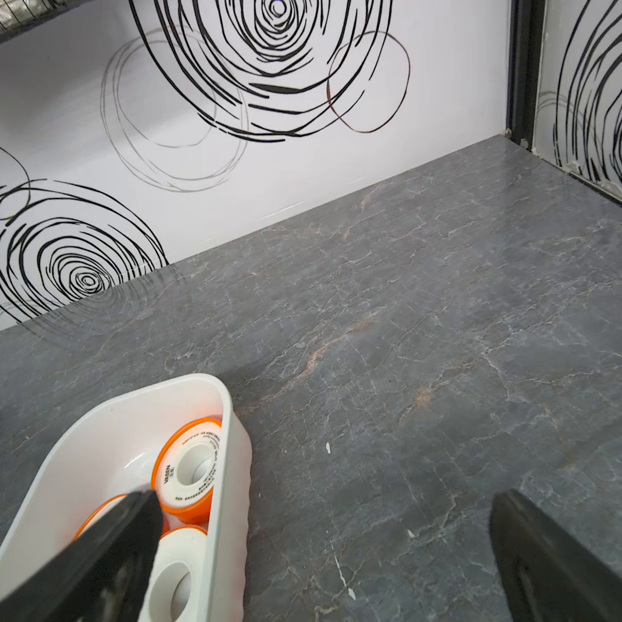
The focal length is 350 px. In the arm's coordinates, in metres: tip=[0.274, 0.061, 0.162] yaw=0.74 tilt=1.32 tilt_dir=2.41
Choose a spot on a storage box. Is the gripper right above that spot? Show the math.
Storage box: at (235, 484)
Where the gripper would land: (421, 618)
Offset right in the image ~ -0.105 m
Offset up in the image ~ 0.063 m
Image right, in the arm's axes = (cos(yaw), sin(yaw)) = (cos(0.74), sin(0.74)) = (0.738, 0.674)
Image up, in the arm's axes = (-sin(yaw), cos(yaw)) = (-0.674, 0.738)
Move = offset right * image right + offset up * image up = -0.105 * (0.738, 0.674) + 0.063 * (-0.674, 0.738) = (-0.120, -0.024) m
New position = tip + move = (0.274, 0.061) + (-0.120, -0.024) = (0.154, 0.037) m
Length of the move = sqrt((-0.120)**2 + (-0.024)**2) = 0.122 m
Lined up (within 0.02 m)? 0.122 >= 0.02, so no
